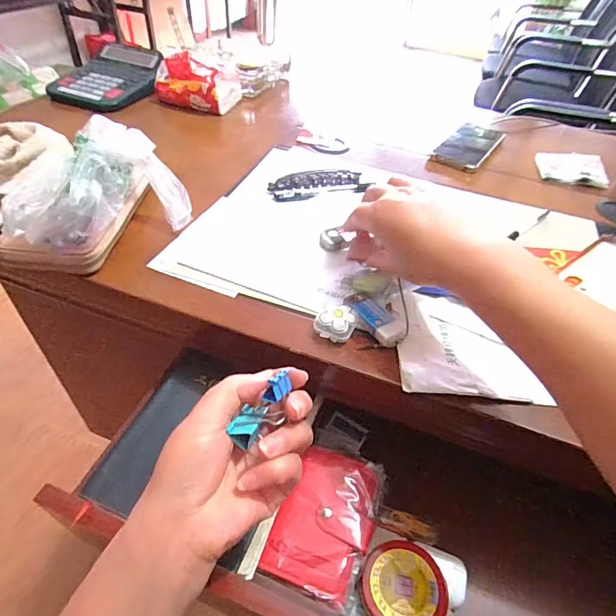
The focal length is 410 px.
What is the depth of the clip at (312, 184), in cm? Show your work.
Edges: (267, 191), (360, 177)
Real size ≈ 12.1 cm
Apparent size = √((360 − 267)² + (191 − 177)²) = 94 px
Distance from the camera = focal length × real size ÷ apparent size = 410 × 12.1 ÷ 94 = 52.8 cm
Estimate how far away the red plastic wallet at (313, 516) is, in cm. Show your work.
Edges: (358, 459), (298, 588)
Real size ≈ 12.4 cm
Apparent size = √((358 − 298)² + (588 − 459)²) = 142 px
Distance from the camera = focal length × real size ÷ apparent size = 410 × 12.4 ÷ 142 = 35.8 cm
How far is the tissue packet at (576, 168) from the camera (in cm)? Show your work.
Edges: (534, 163), (606, 172)
Real size ≈ 10.9 cm
Apparent size = √((606 − 534)² + (172 − 163)²) = 73 px
Distance from the camera = focal length × real size ÷ apparent size = 410 × 10.9 ÷ 73 = 61.2 cm
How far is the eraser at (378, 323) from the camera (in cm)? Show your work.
Edges: (357, 301), (396, 345)
Real size ≈ 5.3 cm
Apparent size = √((396 − 357)² + (345 − 301)²) = 59 px
Distance from the camera = focal length × real size ÷ apparent size = 410 × 5.3 ÷ 59 = 36.8 cm
